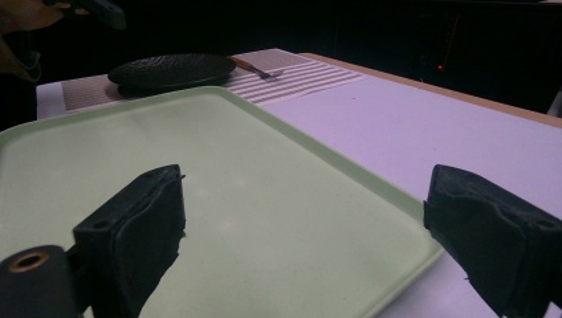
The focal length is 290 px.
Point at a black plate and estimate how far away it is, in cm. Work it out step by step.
Pixel: (172, 72)
Endpoints: (110, 72), (229, 72)
Size in the image = 229 − 110 = 119 px
Actual size ≈ 20.6 cm
Depth = focal length × actual size / size in the image = 290 × 20.6 / 119 = 50.2 cm
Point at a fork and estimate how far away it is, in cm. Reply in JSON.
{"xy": [243, 64], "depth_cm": 57.2}
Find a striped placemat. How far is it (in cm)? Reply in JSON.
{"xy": [309, 76], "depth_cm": 52.3}
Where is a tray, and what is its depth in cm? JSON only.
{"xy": [306, 245], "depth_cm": 18.8}
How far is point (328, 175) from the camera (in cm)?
25.4
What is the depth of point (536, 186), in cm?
24.4
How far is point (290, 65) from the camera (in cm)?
59.1
